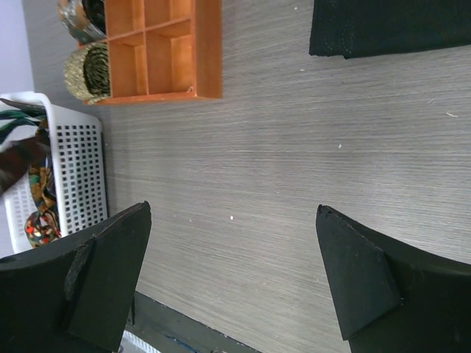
Q: Lateral offset, tool tip to the basket at (74, 130)?
A: 26.9 cm left
Q: From the camera, how far is the basket at (74, 130)?
A: 47.7 cm
